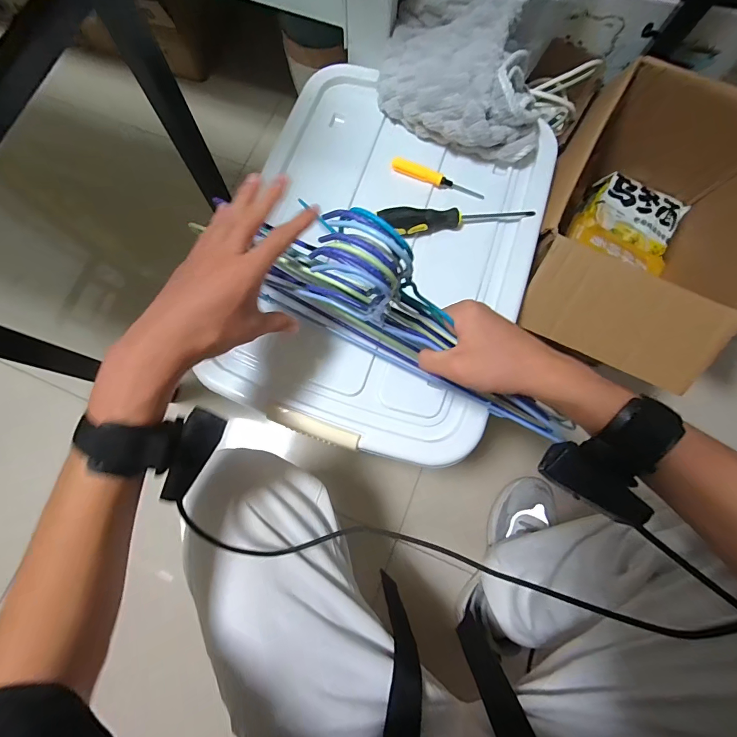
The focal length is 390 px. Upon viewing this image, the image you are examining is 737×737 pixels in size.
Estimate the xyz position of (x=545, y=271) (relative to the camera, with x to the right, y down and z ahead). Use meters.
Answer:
(0.229, -0.128, 0.510)

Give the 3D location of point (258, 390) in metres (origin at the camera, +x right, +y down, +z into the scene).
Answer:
(-0.132, 0.025, 0.455)

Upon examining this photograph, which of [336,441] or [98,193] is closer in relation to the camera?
[336,441]

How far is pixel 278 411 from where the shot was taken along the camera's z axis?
0.45 meters

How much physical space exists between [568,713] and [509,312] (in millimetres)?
384

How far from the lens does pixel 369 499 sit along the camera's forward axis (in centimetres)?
70.6

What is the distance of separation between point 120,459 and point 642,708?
0.44 m

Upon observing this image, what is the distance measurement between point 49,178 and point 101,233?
0.29m

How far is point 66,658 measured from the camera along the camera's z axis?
232mm

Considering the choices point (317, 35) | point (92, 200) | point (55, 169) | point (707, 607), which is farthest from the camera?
point (92, 200)

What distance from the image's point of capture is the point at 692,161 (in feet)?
2.16

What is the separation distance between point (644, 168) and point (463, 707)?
2.823ft

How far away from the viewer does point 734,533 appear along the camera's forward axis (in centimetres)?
25.7

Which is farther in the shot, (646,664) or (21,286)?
(21,286)

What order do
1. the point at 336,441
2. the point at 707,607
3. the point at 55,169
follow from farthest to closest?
the point at 55,169, the point at 336,441, the point at 707,607

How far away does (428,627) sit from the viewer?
0.69 meters

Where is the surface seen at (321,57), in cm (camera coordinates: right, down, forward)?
(-9.3, -60.5, 72.0)

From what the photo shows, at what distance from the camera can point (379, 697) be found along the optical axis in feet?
1.24

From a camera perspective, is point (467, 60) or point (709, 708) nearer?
point (709, 708)

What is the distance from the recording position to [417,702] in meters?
0.39

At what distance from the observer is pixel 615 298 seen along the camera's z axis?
1.648ft

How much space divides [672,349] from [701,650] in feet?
1.06

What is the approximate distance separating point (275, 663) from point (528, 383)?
33.1 centimetres
